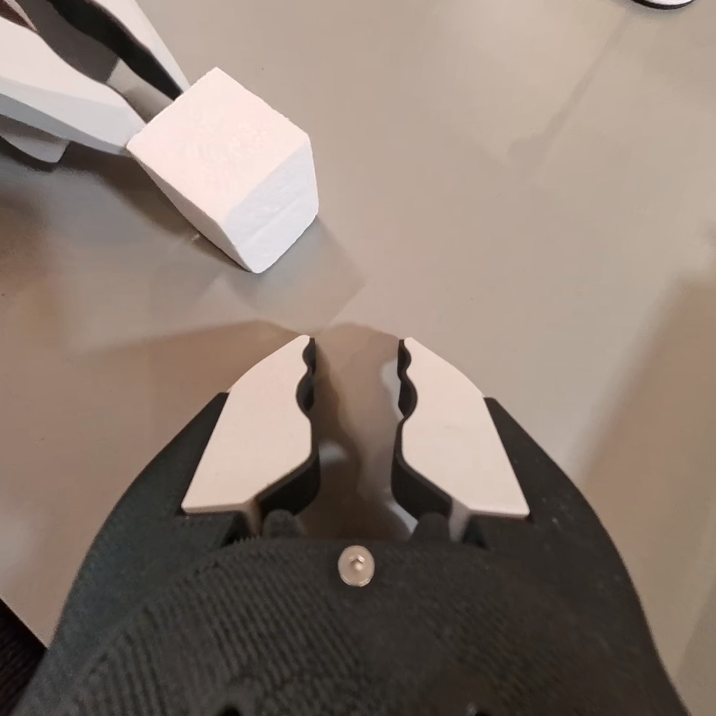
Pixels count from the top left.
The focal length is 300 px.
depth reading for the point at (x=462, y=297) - 155 mm
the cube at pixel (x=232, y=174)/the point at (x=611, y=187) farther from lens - The point at (x=611, y=187)
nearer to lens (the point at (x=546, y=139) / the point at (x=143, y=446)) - The point at (x=143, y=446)
